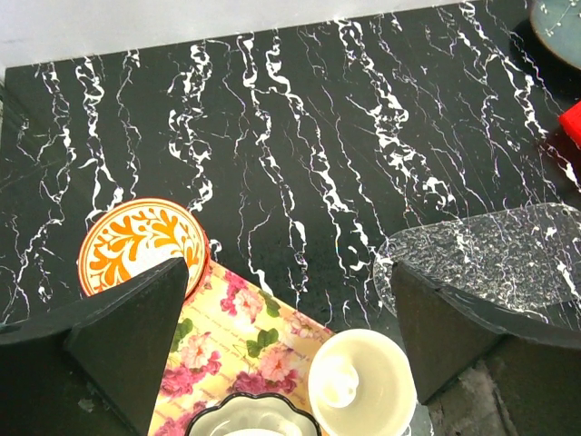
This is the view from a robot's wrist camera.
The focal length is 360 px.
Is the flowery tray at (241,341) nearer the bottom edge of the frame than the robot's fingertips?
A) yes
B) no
A)
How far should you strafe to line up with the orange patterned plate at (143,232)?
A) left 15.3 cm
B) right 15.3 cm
A)
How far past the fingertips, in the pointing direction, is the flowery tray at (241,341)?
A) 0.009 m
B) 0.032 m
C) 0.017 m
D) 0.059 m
D)
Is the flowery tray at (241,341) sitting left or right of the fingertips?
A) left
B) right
A)
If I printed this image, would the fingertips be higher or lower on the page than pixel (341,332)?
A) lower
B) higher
B)
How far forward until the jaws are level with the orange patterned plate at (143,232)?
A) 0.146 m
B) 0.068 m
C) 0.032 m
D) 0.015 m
A)
